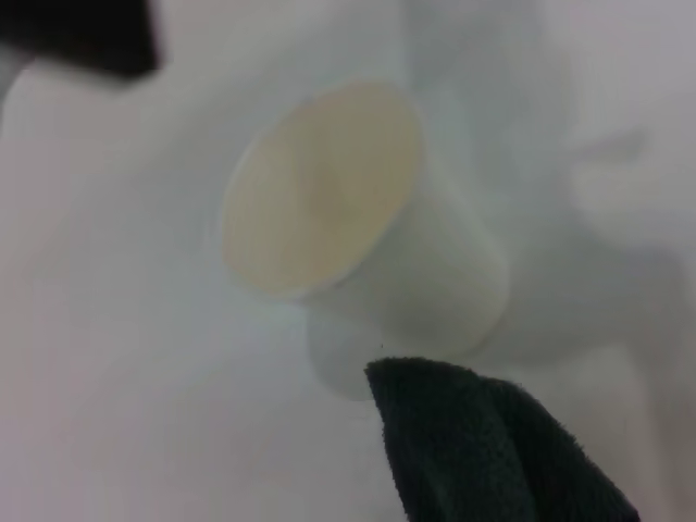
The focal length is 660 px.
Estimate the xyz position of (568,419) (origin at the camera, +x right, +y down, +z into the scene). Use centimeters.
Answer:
(6.7, 4.6, 19.8)

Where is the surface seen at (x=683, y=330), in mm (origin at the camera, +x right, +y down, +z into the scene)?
(98, 19, 191)

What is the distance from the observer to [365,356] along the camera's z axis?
24.8 centimetres

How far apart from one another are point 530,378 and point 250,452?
0.112 meters

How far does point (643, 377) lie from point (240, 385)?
0.155 meters

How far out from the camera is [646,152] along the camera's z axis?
0.223m

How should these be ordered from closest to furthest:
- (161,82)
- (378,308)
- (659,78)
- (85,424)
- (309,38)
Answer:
(378,308)
(659,78)
(85,424)
(309,38)
(161,82)

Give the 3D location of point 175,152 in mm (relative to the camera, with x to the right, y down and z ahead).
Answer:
(-97, -65, 390)

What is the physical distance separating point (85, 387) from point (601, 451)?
0.248m

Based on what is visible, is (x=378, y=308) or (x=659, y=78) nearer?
(x=378, y=308)

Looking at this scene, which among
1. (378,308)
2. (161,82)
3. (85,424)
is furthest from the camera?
(161,82)

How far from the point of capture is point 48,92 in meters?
0.537

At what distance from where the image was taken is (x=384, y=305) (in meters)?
0.196

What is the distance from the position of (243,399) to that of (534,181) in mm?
143

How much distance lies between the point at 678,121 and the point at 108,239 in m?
0.299

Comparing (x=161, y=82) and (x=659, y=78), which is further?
(x=161, y=82)

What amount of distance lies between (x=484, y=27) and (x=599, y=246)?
0.127m

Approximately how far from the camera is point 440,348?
22.7 cm

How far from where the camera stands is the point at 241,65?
393 mm

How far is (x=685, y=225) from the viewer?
8.05 inches

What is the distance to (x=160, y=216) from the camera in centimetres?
36.8

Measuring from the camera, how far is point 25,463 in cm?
33.3

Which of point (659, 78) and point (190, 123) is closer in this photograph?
point (659, 78)
